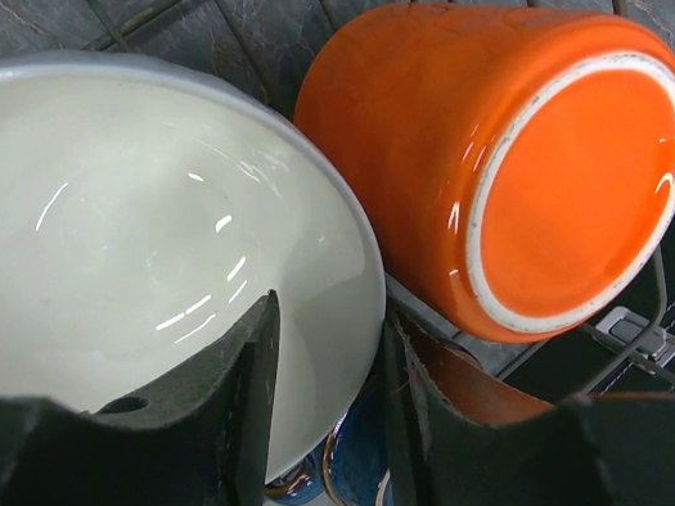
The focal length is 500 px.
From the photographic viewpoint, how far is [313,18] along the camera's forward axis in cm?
18.0

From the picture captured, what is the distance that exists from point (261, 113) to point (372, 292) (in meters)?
0.054

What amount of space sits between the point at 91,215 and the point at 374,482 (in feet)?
0.358

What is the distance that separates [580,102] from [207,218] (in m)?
0.105

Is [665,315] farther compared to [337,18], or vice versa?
[665,315]

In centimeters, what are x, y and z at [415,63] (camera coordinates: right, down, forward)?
(1.8, -4.4, 11.6)

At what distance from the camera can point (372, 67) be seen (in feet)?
0.424

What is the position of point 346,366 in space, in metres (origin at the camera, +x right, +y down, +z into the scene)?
(0.003, 0.032, 0.143)

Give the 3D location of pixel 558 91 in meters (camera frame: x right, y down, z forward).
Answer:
(0.044, -0.032, 0.098)

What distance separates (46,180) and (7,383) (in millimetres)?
57

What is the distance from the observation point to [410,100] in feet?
0.367

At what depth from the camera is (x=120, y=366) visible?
0.513 ft

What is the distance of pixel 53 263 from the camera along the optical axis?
14.2cm

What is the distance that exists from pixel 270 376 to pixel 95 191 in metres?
0.072

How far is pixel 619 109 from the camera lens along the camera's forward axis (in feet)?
0.357

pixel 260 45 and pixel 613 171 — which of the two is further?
pixel 260 45

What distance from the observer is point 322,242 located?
137mm

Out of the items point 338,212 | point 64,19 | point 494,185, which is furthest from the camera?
point 64,19

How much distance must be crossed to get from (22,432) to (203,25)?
162 millimetres

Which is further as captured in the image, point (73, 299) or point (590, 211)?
point (73, 299)

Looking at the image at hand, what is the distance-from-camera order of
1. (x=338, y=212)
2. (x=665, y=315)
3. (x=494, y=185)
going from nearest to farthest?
(x=494, y=185)
(x=338, y=212)
(x=665, y=315)

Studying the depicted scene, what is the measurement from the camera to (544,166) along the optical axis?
0.349 feet

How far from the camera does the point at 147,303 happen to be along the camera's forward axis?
0.521 ft
